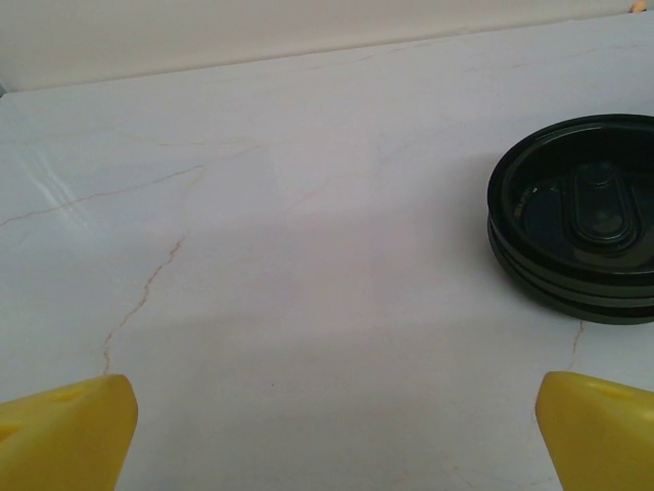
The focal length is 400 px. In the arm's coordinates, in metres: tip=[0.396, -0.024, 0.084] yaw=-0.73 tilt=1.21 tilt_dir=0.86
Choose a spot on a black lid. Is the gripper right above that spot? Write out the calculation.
Black lid: pixel (570, 191)
Where the gripper would land: (347, 473)
Gap right in the image ≈ 0.108 m
Gap up in the image ≈ 0.103 m
Image right, in the arm's axes = (cos(yaw), sin(yaw)) = (cos(-0.73), sin(-0.73)) = (0.745, -0.667)
Image up, in the arm's axes = (-sin(yaw), cos(yaw)) = (0.667, 0.745)
Move = gap right · image right + gap up · image up = 0.108 · (0.745, -0.667) + 0.103 · (0.667, 0.745) = (0.149, 0.005) m
New position = tip + move = (0.396, -0.024) + (0.149, 0.005) = (0.545, -0.019) m
Distance to move = √(0.149² + 0.005²) = 0.149 m
Lined up (within 0.02 m)? 0.149 ≥ 0.02, so no
